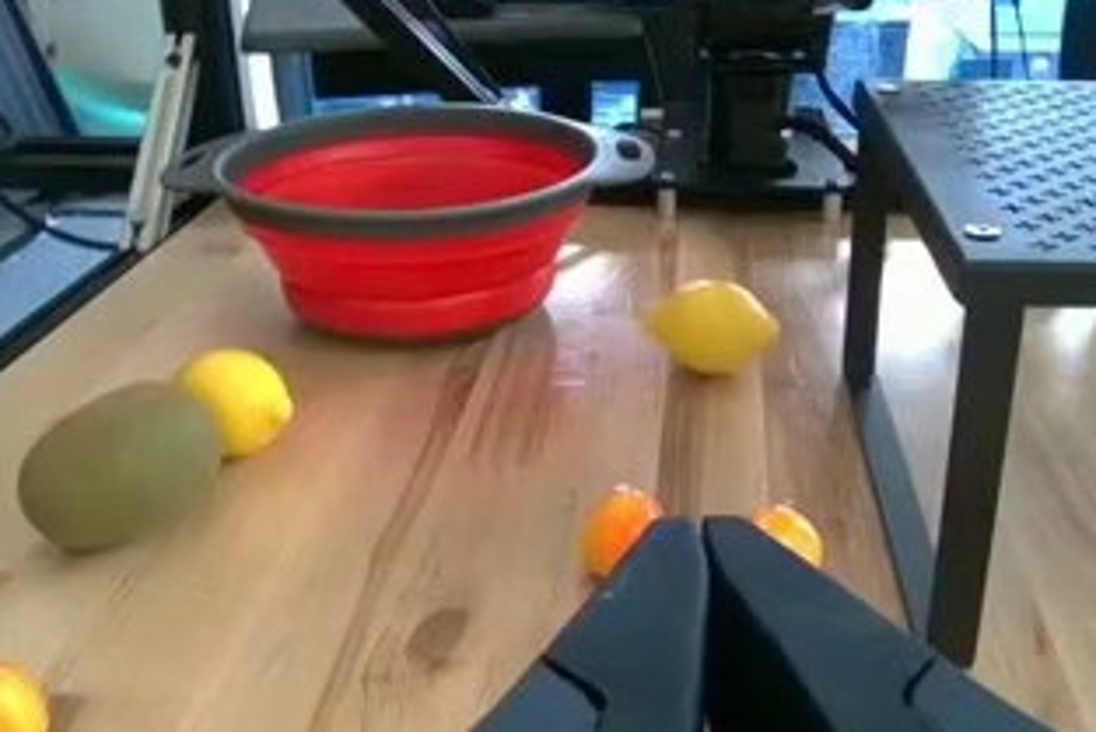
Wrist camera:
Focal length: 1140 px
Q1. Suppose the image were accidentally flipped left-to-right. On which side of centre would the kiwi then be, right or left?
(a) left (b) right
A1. (b)

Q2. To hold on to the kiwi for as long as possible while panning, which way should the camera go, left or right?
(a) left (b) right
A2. (a)

